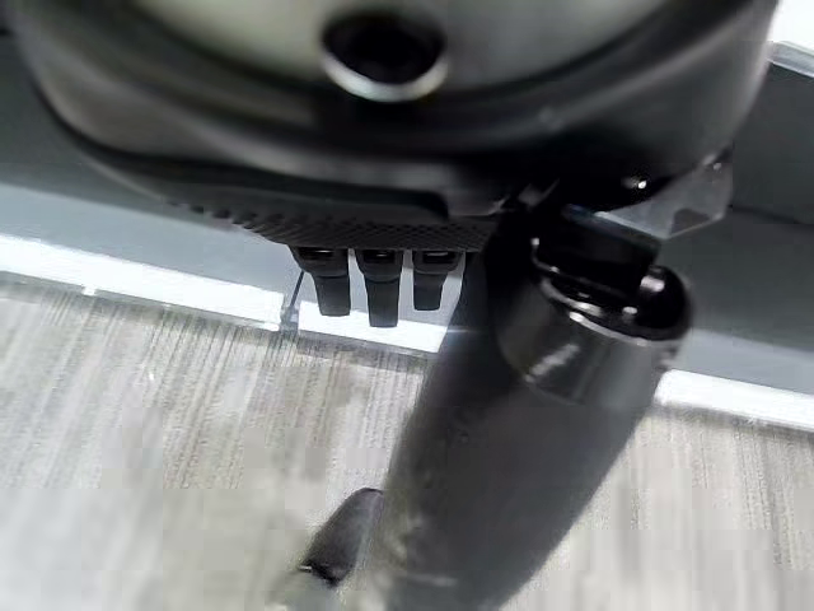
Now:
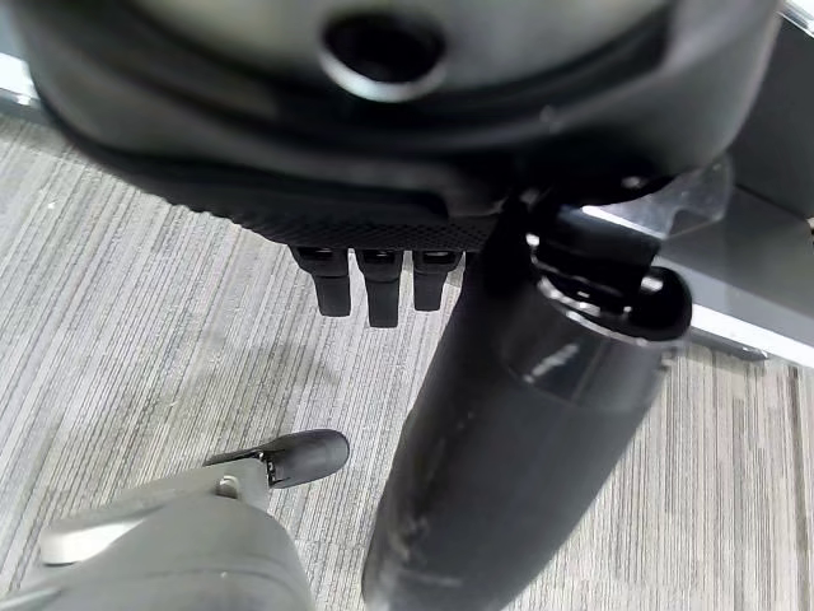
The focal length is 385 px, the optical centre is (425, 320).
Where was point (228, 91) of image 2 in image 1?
on the gripper
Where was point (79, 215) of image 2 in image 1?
[177, 377]
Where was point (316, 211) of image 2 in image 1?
on the gripper
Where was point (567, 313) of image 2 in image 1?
on the gripper
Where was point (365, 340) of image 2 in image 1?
hidden
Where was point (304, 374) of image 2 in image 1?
hidden
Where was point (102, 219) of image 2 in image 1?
[198, 378]
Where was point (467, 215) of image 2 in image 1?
on the gripper
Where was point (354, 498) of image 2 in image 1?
out of view
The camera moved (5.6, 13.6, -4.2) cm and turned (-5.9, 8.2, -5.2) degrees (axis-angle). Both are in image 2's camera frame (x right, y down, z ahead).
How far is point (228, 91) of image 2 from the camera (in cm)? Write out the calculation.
Same point in image 1: it moves with the camera, so can't triangulate
Estimated depth: about 4.9 cm
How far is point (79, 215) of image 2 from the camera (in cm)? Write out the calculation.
Same point in image 1: (177, 377)
Lens distortion: small
Corrected for the turn = (177, 377) rotated by (5.9, -8.2, 5.2) degrees = (90, 313)
Parallax in y = 313 - 215 = 98 px
Pixels from centre = 313 - 320 = -7 px
Depth = (focal length * move down - pixels from centre * move ahead) / parallax = (385 * 13.6 - (-7) * (-4.2)) / 98 = (5236 - 29.4) / 98 = 5206.6 / 98 = 53.1 cm
